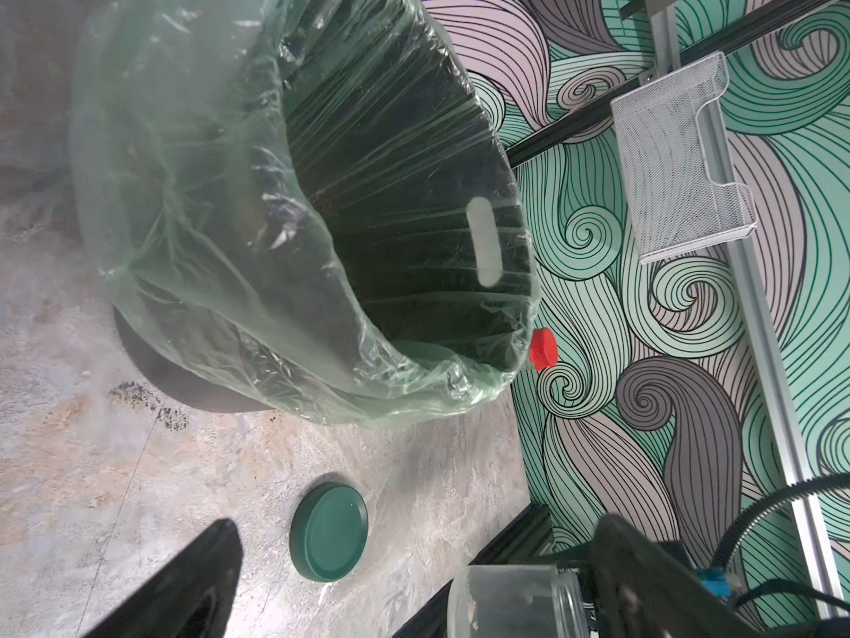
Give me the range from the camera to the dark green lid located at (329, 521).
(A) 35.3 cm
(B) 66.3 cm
(A)
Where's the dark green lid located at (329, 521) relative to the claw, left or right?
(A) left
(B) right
(A)
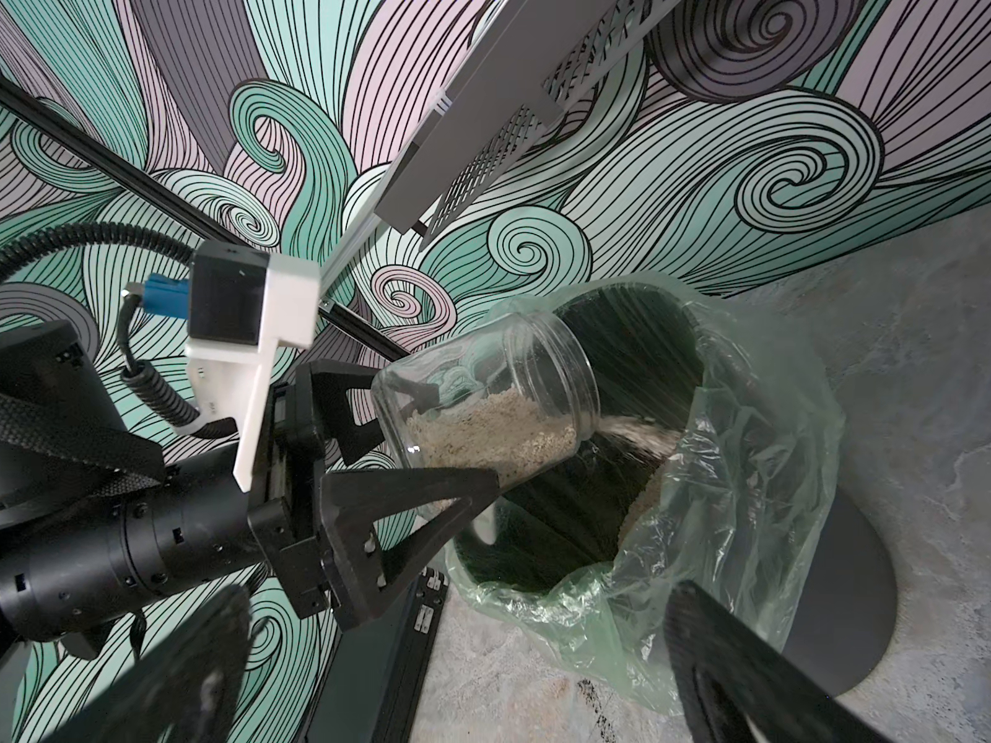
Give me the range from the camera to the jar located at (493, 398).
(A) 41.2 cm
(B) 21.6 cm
(B)
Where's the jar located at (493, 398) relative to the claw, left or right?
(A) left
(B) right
(B)
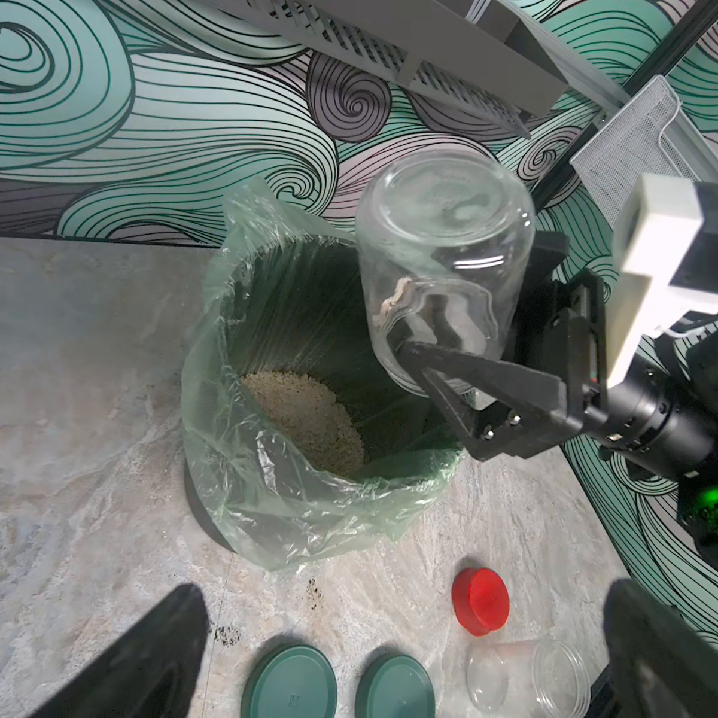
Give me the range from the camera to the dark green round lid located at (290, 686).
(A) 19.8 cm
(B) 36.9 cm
(B)
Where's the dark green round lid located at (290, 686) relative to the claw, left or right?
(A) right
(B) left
(B)
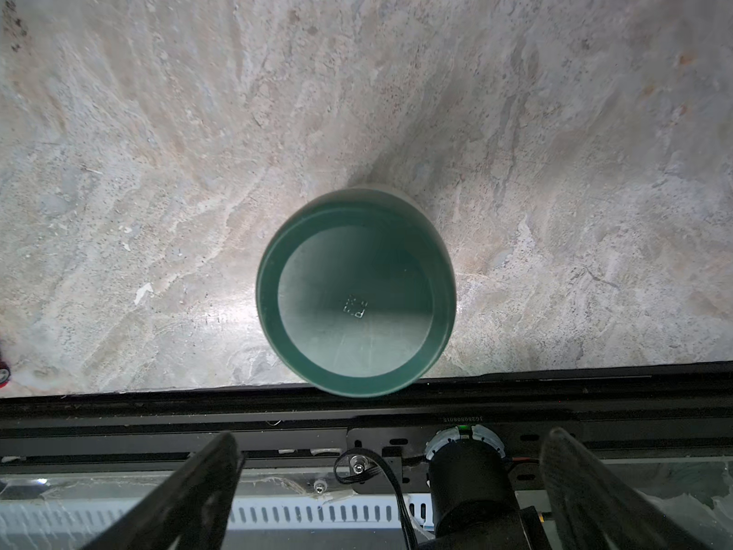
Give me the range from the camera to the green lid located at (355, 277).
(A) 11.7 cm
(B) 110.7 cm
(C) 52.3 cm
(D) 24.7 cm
(A)
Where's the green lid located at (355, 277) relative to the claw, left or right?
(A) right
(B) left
(B)
